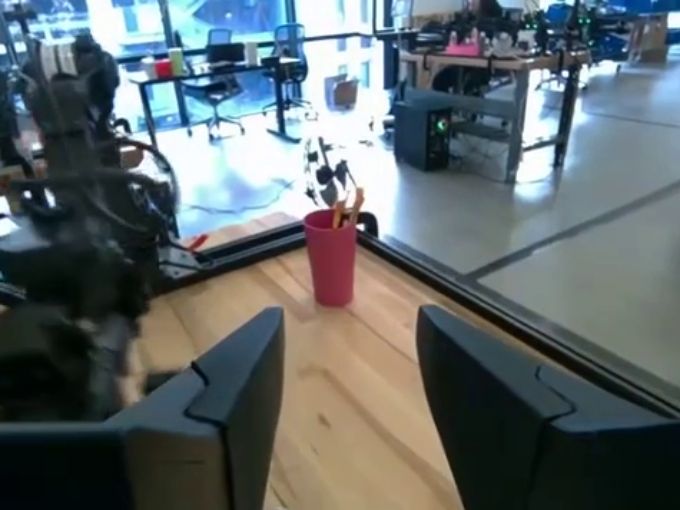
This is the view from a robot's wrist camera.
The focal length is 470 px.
[INFO] deeper object, the spot at pixel [287, 37] vs the spot at pixel [102, 364]: the spot at pixel [287, 37]
[INFO] the spot at pixel [413, 40] depth (from camera): 12.8 feet
[INFO] Euclidean distance the spot at pixel [413, 40] to the spot at pixel [238, 142]: 6.3 feet
[INFO] range the spot at pixel [102, 364] to the spot at pixel [538, 344]: 1.6 feet
[INFO] the spot at pixel [458, 46] distance to camera: 11.4 feet
